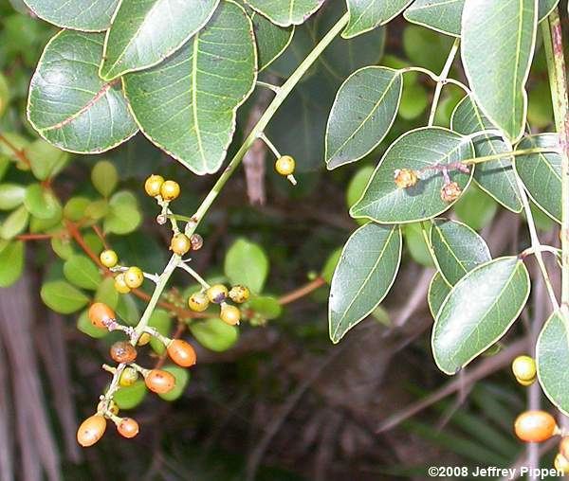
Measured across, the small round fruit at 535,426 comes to 0.4 inches.
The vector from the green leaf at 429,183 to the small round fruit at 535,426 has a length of 3.5 inches.
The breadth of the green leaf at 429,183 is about 1.1 inches.
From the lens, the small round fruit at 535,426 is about 15.7 inches away.
